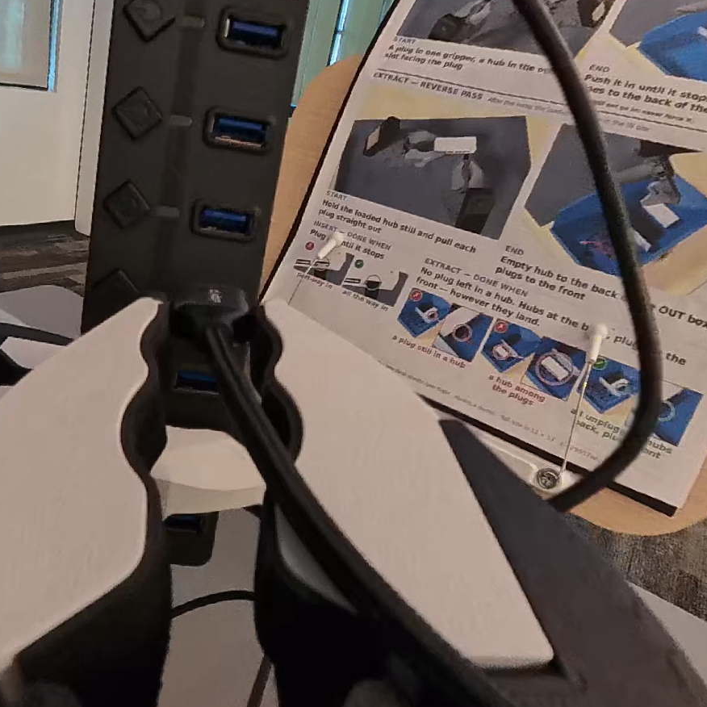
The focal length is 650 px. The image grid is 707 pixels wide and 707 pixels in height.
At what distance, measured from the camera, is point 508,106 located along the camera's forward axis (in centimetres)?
44.7

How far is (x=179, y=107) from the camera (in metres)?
0.152

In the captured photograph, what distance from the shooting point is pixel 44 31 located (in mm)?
2978

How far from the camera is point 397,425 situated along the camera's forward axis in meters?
0.098

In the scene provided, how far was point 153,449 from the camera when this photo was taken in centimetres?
10.2

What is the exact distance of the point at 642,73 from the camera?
42.9 centimetres

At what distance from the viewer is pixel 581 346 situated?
417 mm

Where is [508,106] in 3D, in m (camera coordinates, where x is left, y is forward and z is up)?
(-0.091, 0.447, 0.160)

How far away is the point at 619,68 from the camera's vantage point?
17.09 inches

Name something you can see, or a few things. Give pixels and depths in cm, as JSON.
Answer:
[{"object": "hub", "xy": [201, 89], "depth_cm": 15.2}, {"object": "USB plug", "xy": [205, 307], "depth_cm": 13.3}]

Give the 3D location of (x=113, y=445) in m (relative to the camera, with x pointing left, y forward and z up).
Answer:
(0.034, 0.085, -0.013)
